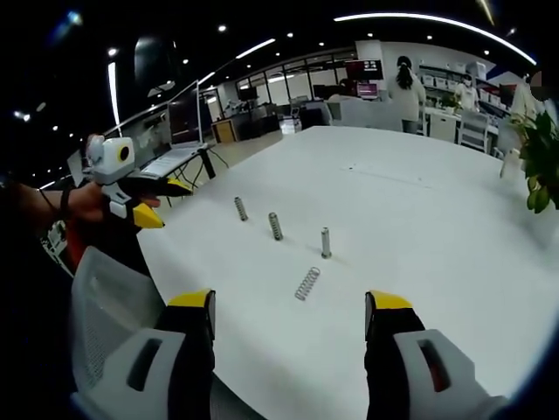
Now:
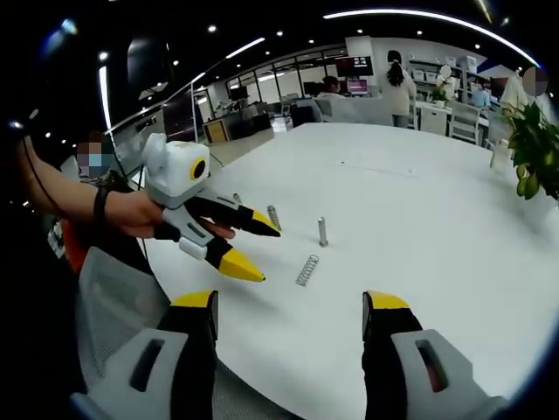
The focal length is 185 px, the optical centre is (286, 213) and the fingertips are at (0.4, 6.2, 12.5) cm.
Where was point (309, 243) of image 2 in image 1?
[311, 254]
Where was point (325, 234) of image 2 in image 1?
[328, 246]
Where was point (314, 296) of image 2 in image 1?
[314, 311]
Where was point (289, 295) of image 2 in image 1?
[289, 308]
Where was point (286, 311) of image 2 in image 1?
[286, 324]
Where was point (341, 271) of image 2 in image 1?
[344, 286]
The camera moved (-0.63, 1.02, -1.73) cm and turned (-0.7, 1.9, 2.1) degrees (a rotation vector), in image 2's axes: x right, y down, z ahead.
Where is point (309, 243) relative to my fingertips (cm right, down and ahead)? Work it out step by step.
In image 1: (311, 254)
Lens distortion: small
With the camera's turn undone = (311, 254) rotated by (0.7, -1.9, -2.1) degrees = (306, 251)
Parallax in y = 251 − 243 = 8 px, too small to triangulate
Estimated depth ≈ 32.8 cm
Right of the camera = (x − centre x) × depth / focal length = (309 − 286) × 32.8 / 185 = 4.1 cm
Down from the camera = (y − centre y) × depth / focal length = (243 − 213) × 32.8 / 185 = 5.3 cm
Offset = (right, down, depth) − fingertips = (4.1, 5.3, 32.8) − (0.4, 6.2, 12.5) = (3.7, -0.9, 20.3) cm
Would the fingertips close on that exact spot? no
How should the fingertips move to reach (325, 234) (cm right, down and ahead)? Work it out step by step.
In image 1: (328, 246)
Lens distortion: small
With the camera's turn undone = (328, 246) rotated by (0.7, -1.9, -2.1) degrees = (323, 242)
Parallax in y = 242 − 234 = 8 px, too small to triangulate
Estimated depth ≈ 30.3 cm
Right of the camera = (x − centre x) × depth / focal length = (325 − 286) × 30.3 / 185 = 6.4 cm
Down from the camera = (y − centre y) × depth / focal length = (234 − 213) × 30.3 / 185 = 3.4 cm
Offset = (right, down, depth) − fingertips = (6.4, 3.4, 30.3) − (0.4, 6.2, 12.5) = (6.0, -2.8, 17.8) cm
Would the fingertips close on that exact spot? no
